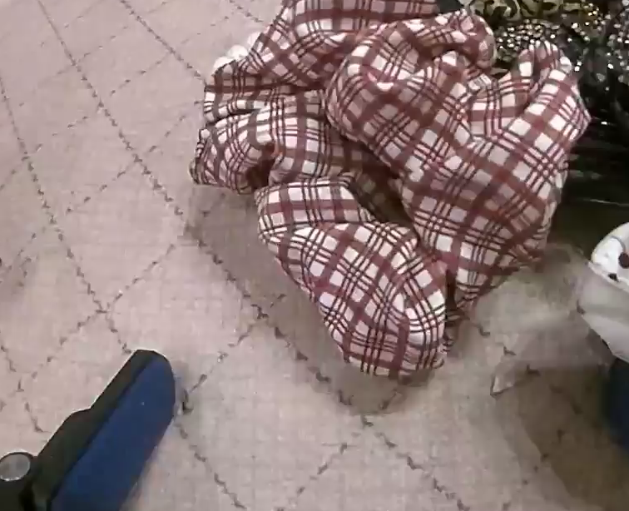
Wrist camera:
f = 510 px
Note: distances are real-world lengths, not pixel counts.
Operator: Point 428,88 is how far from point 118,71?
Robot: 13.5 centimetres
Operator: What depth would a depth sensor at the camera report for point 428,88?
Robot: 7.8 centimetres
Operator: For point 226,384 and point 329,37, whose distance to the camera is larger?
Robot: point 226,384
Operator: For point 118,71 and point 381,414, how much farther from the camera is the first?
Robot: 7.0 centimetres
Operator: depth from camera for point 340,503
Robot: 9.1 centimetres
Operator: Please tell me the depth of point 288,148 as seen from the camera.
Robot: 9.1 centimetres
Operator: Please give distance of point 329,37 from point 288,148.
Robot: 2.2 centimetres
